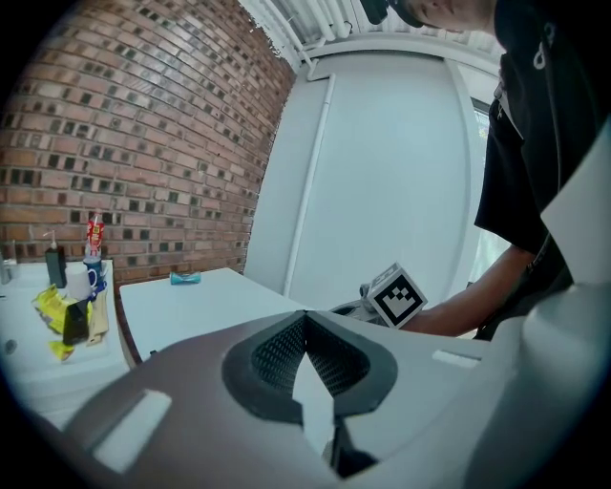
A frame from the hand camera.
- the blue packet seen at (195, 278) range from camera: 55.0 centimeters
